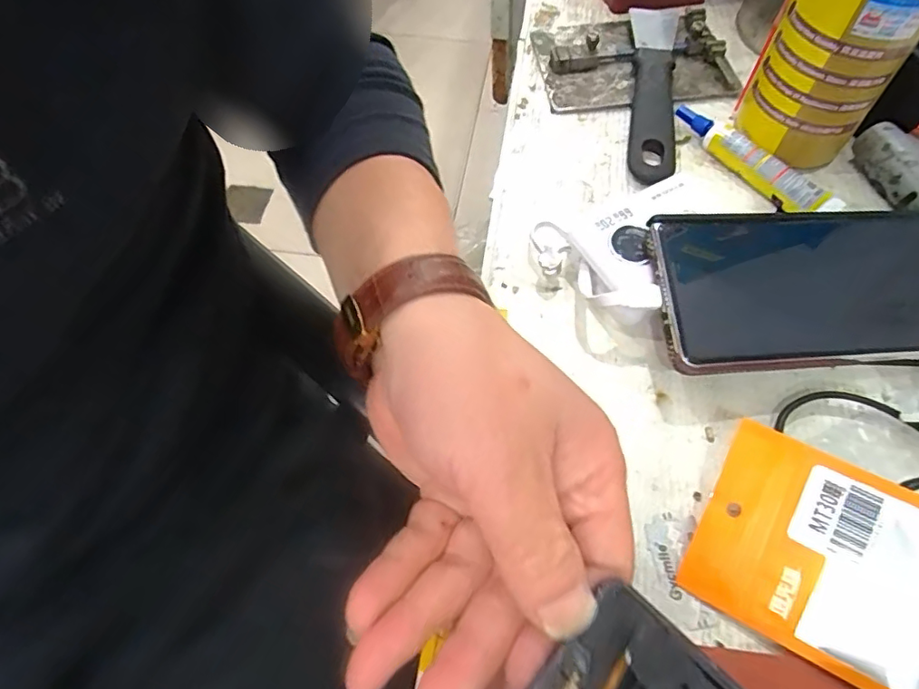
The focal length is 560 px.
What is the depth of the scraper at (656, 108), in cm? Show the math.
Edge pixels: (654, 10), (653, 185)
True size ~ 11.3 cm
Size in pixels = sqrt((654 - 653)**2 + (185 - 10)**2) = 175 px
Depth = focal length * true size / size in pixels = 560 * 11.3 / 175 = 36.2 cm
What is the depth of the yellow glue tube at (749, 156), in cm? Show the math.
Edge pixels: (677, 106), (837, 211)
True size ~ 11.3 cm
Size in pixels = sqrt((837 - 677)**2 + (211 - 106)**2) = 191 px
Depth = focal length * true size / size in pixels = 560 * 11.3 / 191 = 33.1 cm
